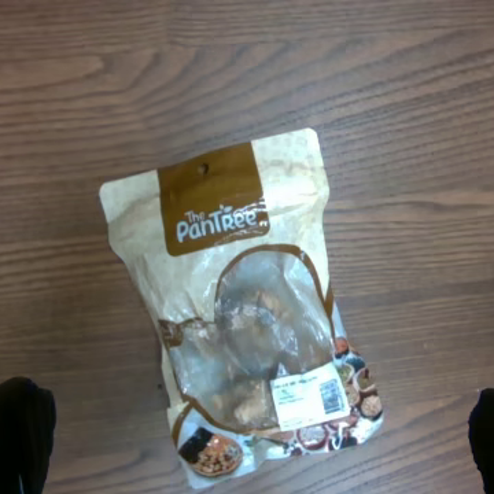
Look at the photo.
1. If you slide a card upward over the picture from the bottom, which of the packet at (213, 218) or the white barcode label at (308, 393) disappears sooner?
The white barcode label
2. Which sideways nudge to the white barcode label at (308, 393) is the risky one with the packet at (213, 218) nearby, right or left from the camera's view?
Left
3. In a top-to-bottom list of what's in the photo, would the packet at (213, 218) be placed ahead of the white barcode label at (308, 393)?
Yes
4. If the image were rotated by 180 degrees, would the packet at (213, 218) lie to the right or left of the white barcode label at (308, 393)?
Right
